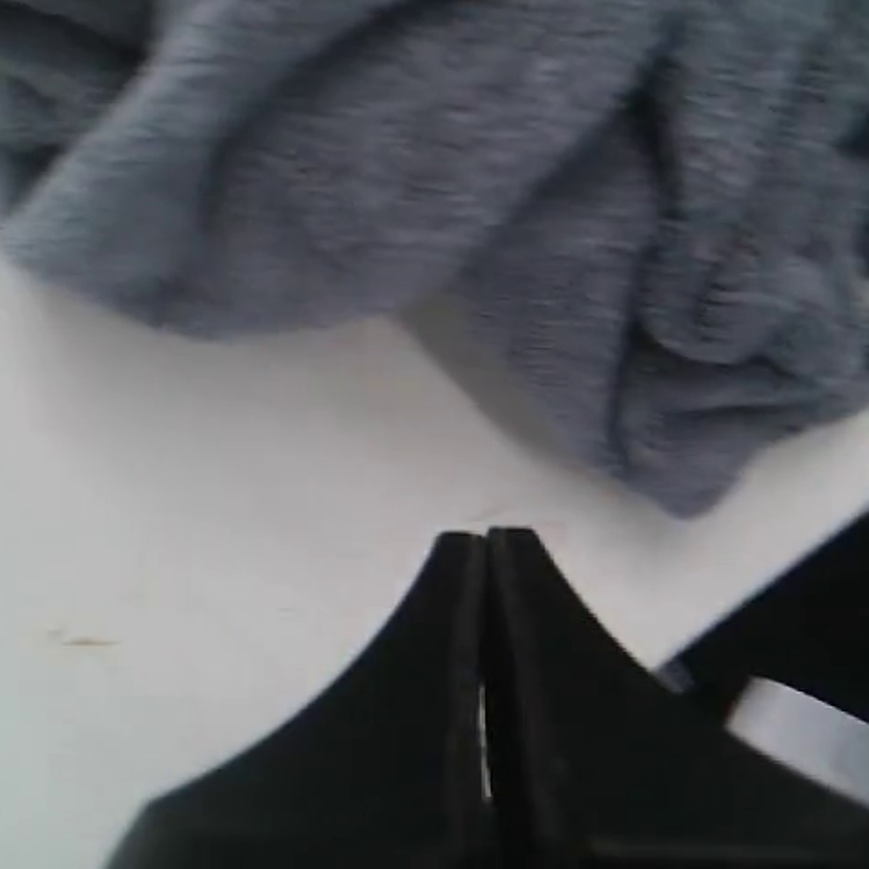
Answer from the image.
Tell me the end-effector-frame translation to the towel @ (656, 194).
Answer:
Right 3.6 cm, up 4.5 cm and forward 8.9 cm
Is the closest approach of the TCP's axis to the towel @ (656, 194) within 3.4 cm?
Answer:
No
